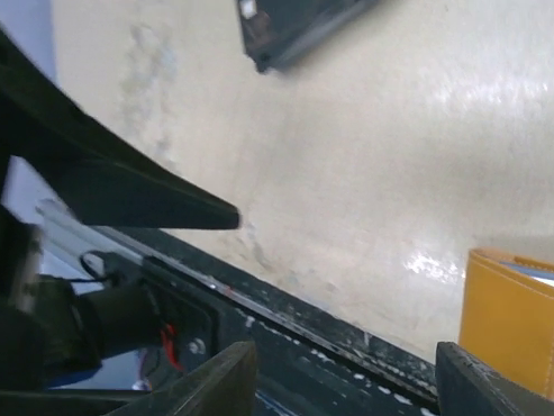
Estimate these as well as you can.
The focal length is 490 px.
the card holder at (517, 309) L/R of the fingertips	right
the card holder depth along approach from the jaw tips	4.7 centimeters
